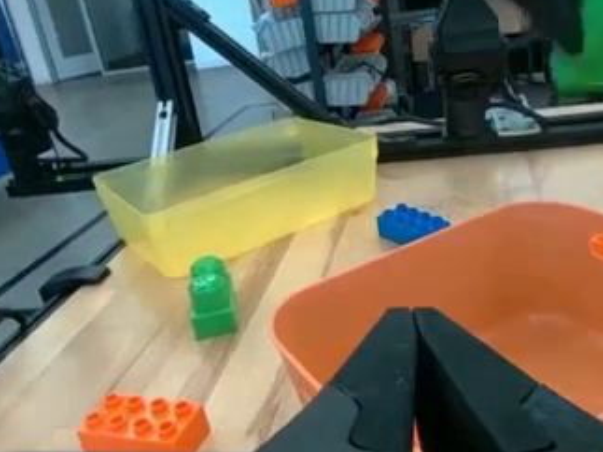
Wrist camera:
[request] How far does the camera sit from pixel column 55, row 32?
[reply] 464.4cm
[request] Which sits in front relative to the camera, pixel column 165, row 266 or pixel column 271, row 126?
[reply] Pixel column 165, row 266
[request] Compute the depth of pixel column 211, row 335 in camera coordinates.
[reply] 43.9cm
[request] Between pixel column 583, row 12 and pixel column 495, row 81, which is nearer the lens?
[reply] Pixel column 583, row 12
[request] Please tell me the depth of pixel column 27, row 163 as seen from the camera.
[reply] 84.8cm
